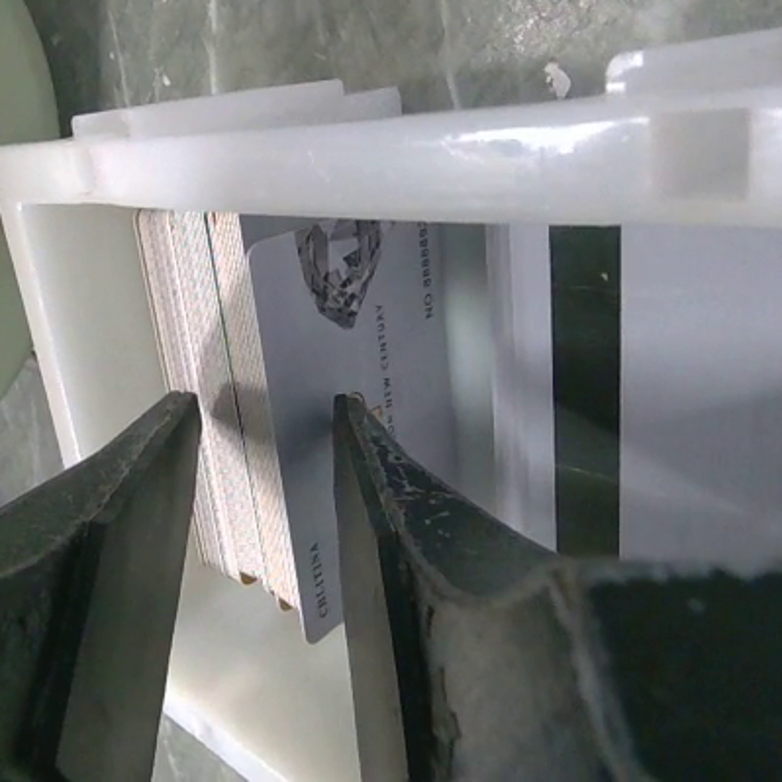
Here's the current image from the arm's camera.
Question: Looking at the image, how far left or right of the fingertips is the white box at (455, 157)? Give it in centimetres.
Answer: 1.6 cm right.

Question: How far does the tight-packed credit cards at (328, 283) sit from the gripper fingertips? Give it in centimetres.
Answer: 2.9 cm.

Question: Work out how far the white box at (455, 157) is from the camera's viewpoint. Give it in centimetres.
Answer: 8.0 cm.

